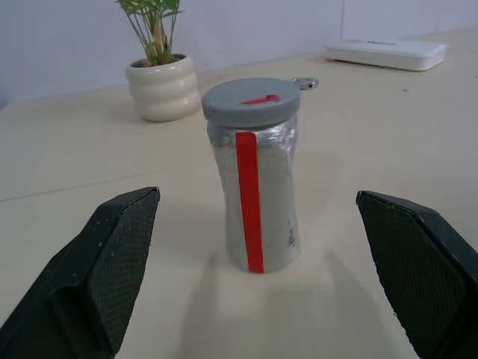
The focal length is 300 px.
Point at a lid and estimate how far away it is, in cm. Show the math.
Location: (246, 102)
Edges: (202, 102), (299, 102)
Apparent size = 299 - 202 = 97 px
Physical size ≈ 4.2 cm
Depth = focal length * physical size / apparent size = 300 * 4.2 / 97 = 13.0 cm
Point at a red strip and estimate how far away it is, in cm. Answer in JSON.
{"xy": [246, 142], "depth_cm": 12.7}
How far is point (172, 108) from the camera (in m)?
0.40
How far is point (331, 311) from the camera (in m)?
0.15
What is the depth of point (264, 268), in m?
0.17
